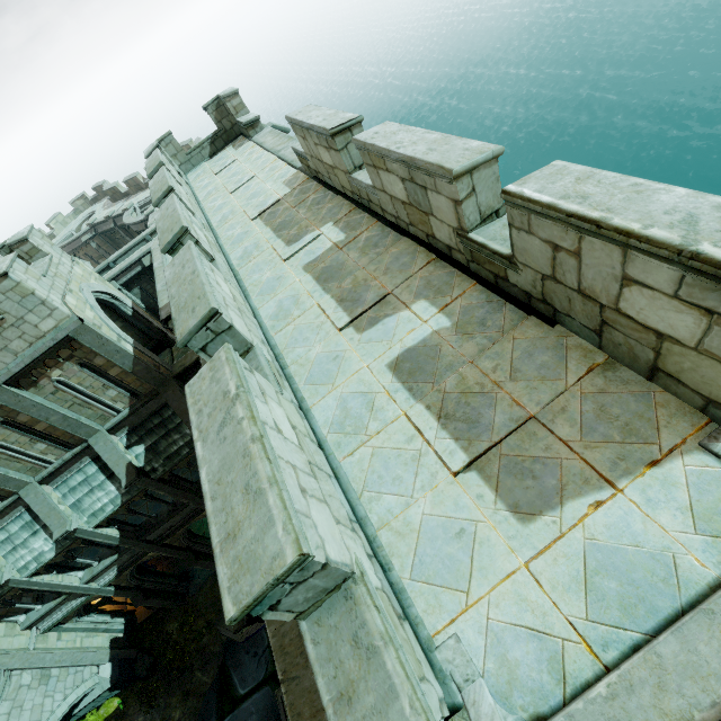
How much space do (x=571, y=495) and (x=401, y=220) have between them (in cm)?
440

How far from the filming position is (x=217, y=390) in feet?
10.7

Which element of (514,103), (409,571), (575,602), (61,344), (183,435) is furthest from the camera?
(514,103)

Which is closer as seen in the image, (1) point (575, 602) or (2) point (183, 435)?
(1) point (575, 602)

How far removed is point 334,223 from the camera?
6.92 m

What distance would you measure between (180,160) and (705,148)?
180 feet

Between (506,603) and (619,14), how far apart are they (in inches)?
4024

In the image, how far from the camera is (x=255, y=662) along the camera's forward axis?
17453 millimetres

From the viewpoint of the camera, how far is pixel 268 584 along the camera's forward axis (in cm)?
206

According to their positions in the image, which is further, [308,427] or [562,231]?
[308,427]

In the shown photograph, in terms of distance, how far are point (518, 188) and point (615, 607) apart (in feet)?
10.4

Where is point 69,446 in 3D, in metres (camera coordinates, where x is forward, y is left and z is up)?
(13.77, 11.12, -3.29)

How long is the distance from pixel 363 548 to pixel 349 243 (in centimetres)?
490

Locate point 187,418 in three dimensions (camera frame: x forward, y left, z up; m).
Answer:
(13.72, 6.58, -2.21)

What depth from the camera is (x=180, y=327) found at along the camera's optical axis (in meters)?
4.33

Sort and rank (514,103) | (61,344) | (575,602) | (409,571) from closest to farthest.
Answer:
(575,602) → (409,571) → (61,344) → (514,103)

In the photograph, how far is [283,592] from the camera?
221 centimetres

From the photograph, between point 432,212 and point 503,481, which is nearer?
point 503,481

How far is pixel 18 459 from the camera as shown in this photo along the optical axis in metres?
13.0

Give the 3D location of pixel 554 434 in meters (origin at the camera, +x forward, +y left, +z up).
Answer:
(3.16, -1.70, -0.65)

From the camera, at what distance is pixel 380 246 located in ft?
19.4

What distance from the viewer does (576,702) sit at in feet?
6.92

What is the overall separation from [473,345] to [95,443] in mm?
15077
